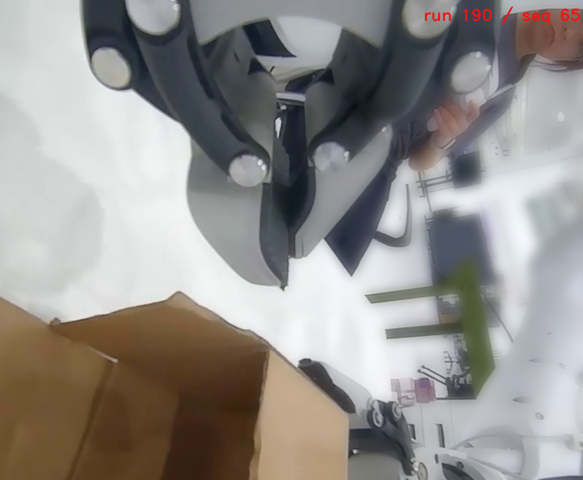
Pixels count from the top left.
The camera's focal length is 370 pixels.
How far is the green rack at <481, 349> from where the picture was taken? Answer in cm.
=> About 80.1 centimetres
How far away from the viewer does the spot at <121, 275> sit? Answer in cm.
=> About 17.2 centimetres
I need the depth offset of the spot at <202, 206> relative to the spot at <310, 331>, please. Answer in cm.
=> About -27.8 centimetres
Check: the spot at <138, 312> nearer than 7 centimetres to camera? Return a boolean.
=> False
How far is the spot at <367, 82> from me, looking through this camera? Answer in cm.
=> About 7.3 centimetres
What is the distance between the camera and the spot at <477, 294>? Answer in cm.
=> About 85.3 centimetres
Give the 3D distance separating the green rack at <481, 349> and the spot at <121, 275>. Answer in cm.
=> About 84.2 centimetres
